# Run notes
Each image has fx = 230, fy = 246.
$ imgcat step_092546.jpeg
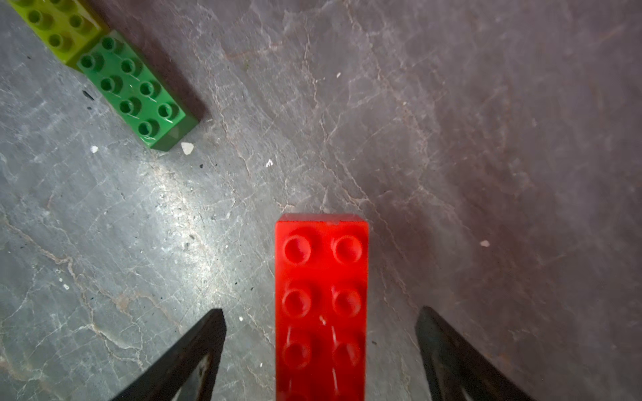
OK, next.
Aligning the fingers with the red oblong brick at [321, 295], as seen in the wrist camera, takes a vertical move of 1.1 inches up.
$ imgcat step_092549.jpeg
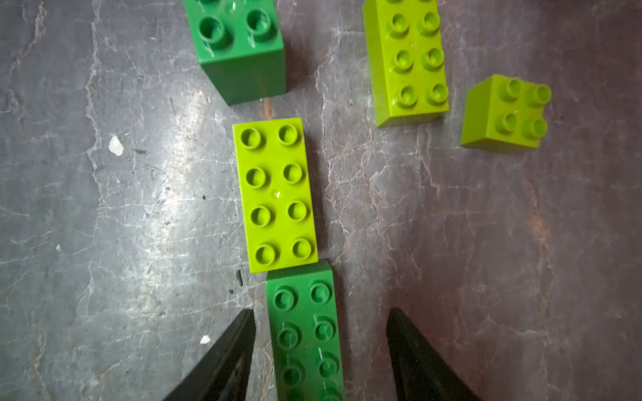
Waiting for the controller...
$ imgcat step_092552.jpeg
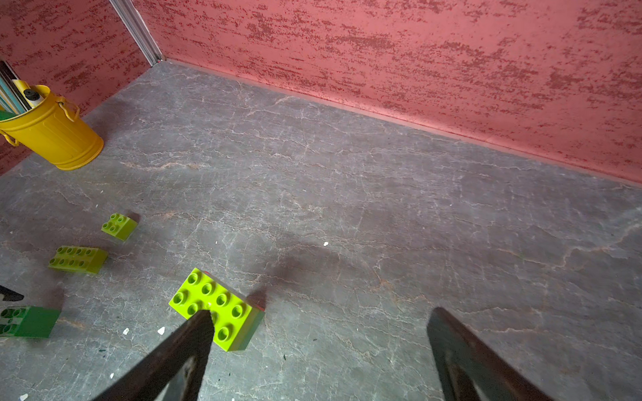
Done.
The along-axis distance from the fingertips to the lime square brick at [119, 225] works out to 9.3 inches.
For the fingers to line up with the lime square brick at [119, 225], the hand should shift 12.5 inches left.
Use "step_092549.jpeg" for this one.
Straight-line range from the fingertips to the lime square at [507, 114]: 5.1 inches.
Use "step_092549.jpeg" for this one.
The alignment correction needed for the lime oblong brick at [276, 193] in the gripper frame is 0.8 inches left and 1.7 inches up.
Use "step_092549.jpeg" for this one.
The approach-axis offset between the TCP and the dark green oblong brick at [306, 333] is 0.2 inches.
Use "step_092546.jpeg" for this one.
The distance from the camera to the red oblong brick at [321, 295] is 2.9 inches.
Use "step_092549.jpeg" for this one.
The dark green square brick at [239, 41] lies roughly 4.3 inches from the fingertips.
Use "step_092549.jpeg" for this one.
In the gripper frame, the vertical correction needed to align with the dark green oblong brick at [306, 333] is 0.6 inches down.
